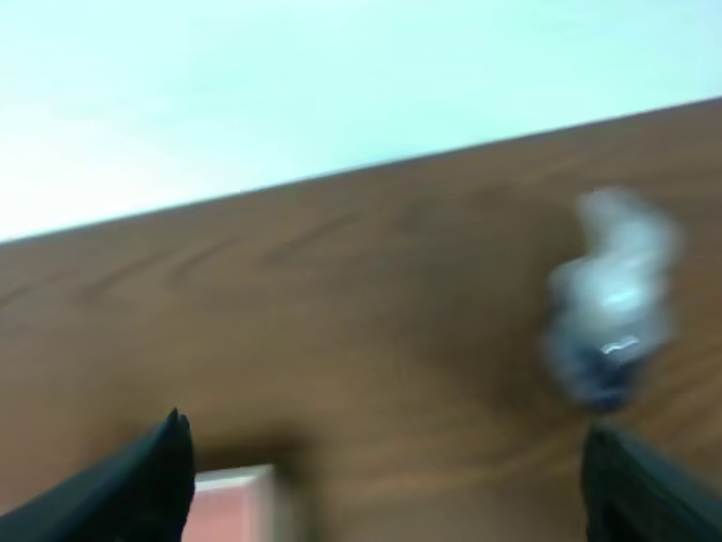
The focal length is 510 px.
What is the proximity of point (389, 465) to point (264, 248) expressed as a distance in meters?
0.255

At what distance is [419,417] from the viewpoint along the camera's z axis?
0.402 metres

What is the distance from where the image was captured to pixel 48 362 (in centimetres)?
49.6

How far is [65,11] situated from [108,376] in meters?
0.306

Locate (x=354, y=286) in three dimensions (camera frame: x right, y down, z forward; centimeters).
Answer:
(-0.5, 1.5, 48.6)

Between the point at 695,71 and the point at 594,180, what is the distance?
0.541 feet

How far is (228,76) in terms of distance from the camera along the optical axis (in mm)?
467

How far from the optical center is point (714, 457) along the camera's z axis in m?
0.346

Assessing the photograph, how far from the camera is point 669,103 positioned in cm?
54.8

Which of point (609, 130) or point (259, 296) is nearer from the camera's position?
point (259, 296)

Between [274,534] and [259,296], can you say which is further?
[259,296]

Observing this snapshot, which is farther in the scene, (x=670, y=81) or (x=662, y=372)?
(x=670, y=81)

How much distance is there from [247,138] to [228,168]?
0.046 m

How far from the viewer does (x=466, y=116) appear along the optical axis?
1.749 ft

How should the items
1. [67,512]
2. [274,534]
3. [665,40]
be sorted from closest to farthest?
[67,512] < [274,534] < [665,40]

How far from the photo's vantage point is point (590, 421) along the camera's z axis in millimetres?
376

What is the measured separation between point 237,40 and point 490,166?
27.9 centimetres

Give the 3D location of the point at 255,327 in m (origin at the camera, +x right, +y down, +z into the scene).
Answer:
(-0.097, 0.052, 0.479)

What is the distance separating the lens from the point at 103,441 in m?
0.439

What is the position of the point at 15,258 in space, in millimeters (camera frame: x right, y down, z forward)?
(-385, -14, 587)

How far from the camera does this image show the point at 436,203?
1.738 ft

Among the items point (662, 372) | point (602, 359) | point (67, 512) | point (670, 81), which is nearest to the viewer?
point (67, 512)

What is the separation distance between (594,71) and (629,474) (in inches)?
20.82
